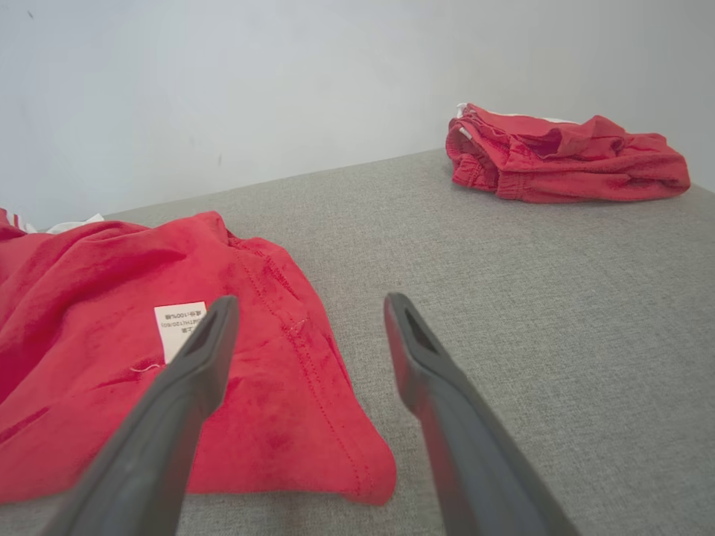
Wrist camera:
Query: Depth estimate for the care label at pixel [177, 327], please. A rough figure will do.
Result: Around 18 cm.
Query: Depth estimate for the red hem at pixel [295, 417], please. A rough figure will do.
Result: Around 15 cm.
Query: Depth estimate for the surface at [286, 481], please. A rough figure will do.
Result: Around 13 cm.
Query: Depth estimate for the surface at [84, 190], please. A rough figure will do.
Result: Around 59 cm.
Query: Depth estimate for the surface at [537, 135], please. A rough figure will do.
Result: Around 29 cm.
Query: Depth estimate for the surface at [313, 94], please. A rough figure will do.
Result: Around 57 cm.
